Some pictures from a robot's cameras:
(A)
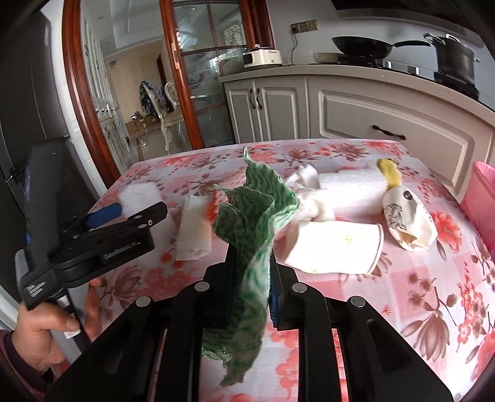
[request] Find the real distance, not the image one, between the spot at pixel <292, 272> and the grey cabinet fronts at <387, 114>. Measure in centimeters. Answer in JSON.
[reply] {"value_cm": 64.4}
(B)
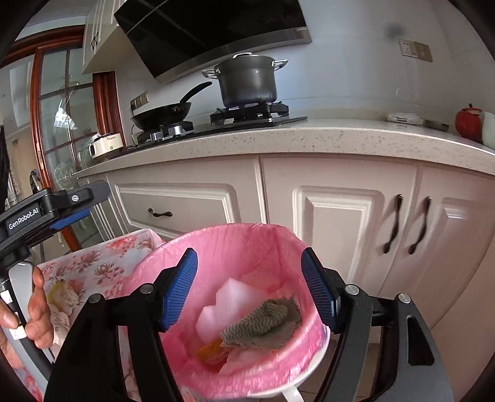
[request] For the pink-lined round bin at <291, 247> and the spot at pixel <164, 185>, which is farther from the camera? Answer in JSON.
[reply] {"value": "spot at pixel <164, 185>"}
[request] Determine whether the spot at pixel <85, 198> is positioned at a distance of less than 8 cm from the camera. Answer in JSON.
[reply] {"value": false}
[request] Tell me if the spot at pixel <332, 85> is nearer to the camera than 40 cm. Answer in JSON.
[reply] {"value": false}
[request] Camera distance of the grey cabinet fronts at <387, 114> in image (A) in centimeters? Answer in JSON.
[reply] {"value_cm": 44.6}
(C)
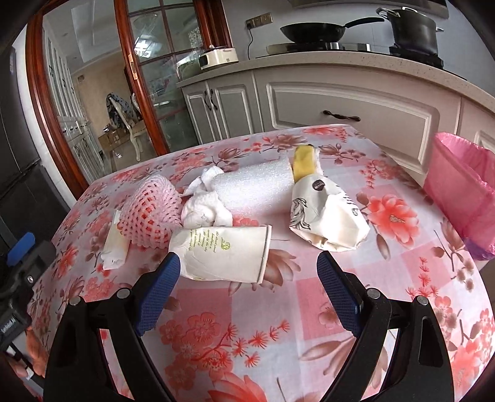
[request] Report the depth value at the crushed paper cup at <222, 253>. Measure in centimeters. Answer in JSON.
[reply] {"value_cm": 15.4}
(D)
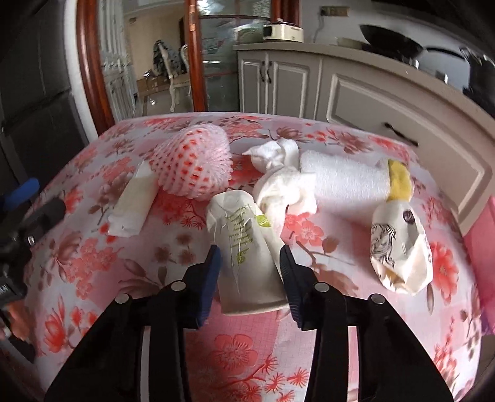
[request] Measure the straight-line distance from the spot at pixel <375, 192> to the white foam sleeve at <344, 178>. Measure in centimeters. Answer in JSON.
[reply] {"value_cm": 3.2}
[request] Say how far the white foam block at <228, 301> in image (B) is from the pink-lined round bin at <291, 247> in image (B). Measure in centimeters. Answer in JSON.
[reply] {"value_cm": 14.1}
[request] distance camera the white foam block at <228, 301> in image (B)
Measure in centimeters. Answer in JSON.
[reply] {"value_cm": 28.3}
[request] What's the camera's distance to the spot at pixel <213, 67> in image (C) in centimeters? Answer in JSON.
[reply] {"value_cm": 106.0}
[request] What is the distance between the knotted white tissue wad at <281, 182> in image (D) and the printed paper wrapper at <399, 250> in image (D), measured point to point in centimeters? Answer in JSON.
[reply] {"value_cm": 10.9}
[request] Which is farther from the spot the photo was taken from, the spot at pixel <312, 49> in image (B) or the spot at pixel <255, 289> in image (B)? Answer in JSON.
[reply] {"value": "spot at pixel <312, 49> in image (B)"}
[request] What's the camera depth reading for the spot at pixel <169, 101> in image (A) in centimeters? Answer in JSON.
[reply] {"value_cm": 294.4}
